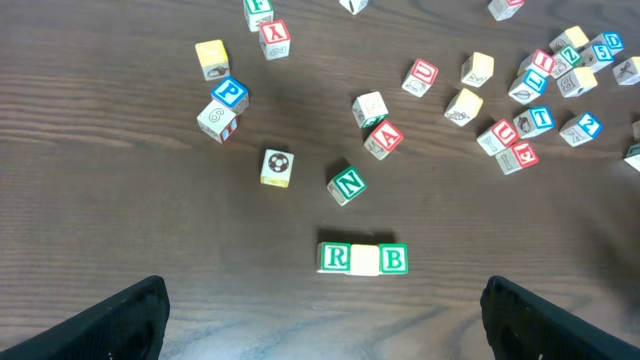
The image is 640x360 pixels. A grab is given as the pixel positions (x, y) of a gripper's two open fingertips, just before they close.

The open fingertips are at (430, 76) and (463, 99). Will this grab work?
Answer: No

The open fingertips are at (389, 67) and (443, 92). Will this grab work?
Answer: Yes

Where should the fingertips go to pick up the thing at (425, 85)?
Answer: [[398, 71], [433, 91]]

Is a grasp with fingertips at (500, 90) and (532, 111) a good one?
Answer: No

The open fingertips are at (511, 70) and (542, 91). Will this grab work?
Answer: Yes

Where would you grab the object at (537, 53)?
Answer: [[501, 72], [545, 102]]

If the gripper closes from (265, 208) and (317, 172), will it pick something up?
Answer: No

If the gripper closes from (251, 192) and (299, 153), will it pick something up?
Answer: Yes

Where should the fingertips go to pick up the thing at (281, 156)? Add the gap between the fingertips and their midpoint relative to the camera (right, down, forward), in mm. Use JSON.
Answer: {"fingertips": [[254, 167], [299, 176]], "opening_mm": 50, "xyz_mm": [-50, -9, 360]}

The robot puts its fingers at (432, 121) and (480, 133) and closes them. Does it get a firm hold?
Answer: No

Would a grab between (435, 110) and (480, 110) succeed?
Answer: Yes

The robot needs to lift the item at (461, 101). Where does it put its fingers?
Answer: [[441, 99], [474, 122]]

